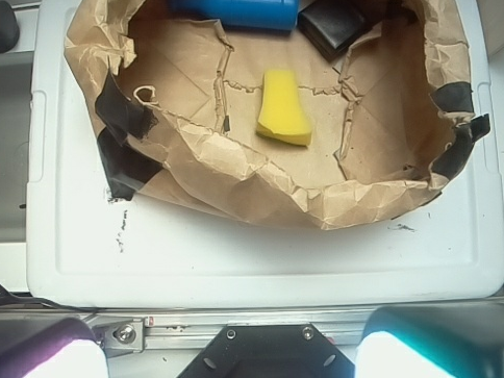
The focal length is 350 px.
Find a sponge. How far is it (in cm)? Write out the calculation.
Pixel: (283, 108)
Opposite edges: (282, 142), (292, 72)
Size in the image = sqrt((292 - 282)**2 + (142 - 72)**2) = 71 px
True size ~ 6.0 cm
Distance from the camera = focal length * true size / size in the image = 350 * 6.0 / 71 = 29.6 cm
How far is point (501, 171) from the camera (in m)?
0.28
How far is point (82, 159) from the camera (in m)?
0.30
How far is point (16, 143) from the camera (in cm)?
30.7
